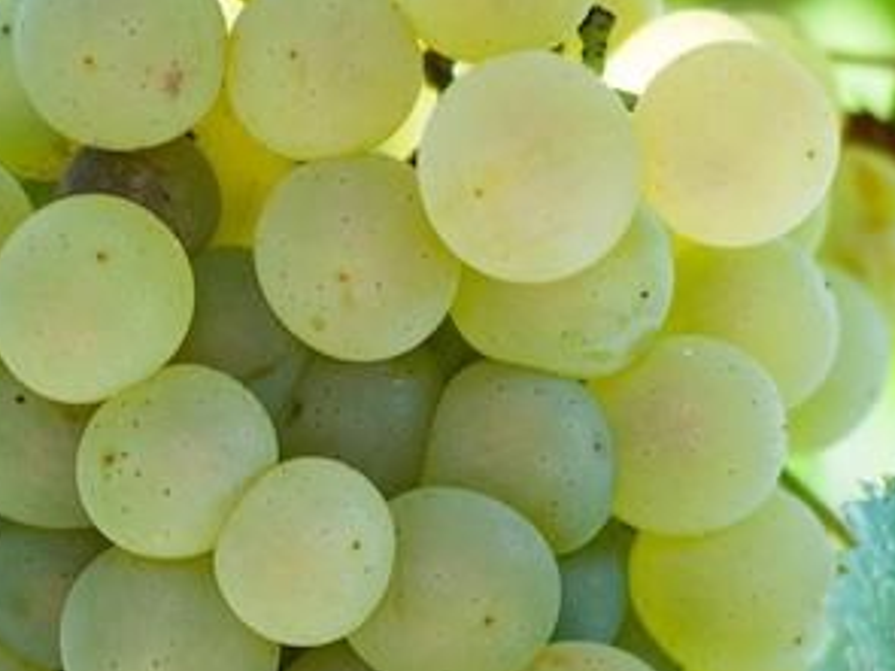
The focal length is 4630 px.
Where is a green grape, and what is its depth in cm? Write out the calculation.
Pixel: (529, 168)
Opposite edges: (514, 56), (547, 280)
Size in pixels = sqrt((547 - 514)**2 + (280 - 56)**2) = 226 px
Real size ~ 1.6 cm
Depth = focal length * real size / size in pixels = 4630 * 1.6 / 226 = 32.8 cm
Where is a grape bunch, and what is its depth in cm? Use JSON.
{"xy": [295, 593], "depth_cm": 32.1}
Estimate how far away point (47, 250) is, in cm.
32.4
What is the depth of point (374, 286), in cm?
32.8
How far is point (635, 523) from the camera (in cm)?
34.4
